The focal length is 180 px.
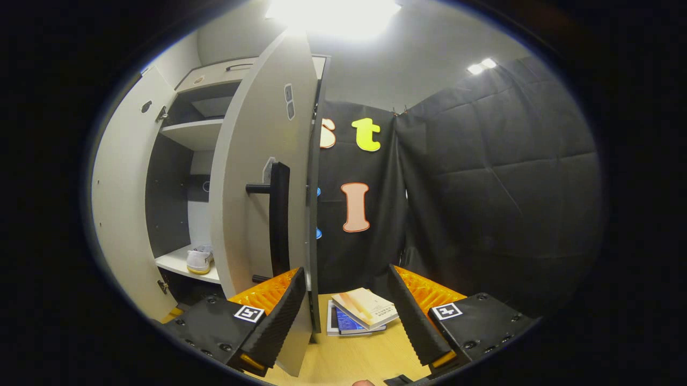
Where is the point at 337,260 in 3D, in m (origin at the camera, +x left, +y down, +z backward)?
(0.046, 0.418, -0.942)

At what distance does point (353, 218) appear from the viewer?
0.99 meters

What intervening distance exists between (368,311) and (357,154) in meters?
0.96

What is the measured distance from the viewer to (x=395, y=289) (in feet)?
0.37

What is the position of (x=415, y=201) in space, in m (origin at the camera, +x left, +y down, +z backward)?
(-0.407, 0.031, -0.937)

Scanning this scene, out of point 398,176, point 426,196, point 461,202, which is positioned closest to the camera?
point 461,202

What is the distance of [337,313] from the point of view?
526 millimetres

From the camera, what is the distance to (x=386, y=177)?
3.532ft

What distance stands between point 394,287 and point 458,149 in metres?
0.81

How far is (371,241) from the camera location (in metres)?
1.01

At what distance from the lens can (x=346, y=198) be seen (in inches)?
38.86

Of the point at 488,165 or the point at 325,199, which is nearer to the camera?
the point at 488,165

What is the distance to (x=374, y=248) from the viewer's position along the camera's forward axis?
3.318ft

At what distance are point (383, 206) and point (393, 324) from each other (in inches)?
29.80

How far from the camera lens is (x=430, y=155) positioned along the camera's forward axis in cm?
82.7

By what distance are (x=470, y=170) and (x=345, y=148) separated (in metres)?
0.72

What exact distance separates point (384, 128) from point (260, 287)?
1.28 m

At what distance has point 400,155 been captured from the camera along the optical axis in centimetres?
110.1

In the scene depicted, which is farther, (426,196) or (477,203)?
(426,196)

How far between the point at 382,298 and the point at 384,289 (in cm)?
42.9

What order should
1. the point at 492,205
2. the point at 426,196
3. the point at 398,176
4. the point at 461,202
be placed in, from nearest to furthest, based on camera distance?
the point at 492,205 → the point at 461,202 → the point at 426,196 → the point at 398,176

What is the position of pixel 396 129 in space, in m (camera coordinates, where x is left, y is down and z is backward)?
(-0.384, -0.572, -1.151)

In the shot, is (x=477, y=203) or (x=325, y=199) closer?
(x=477, y=203)
